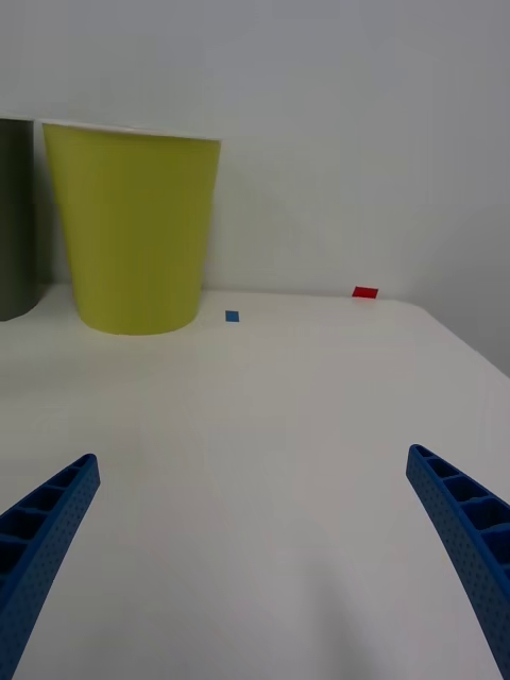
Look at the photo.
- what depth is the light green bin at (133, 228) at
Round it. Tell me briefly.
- It's roughly 0.45 m from the lens.
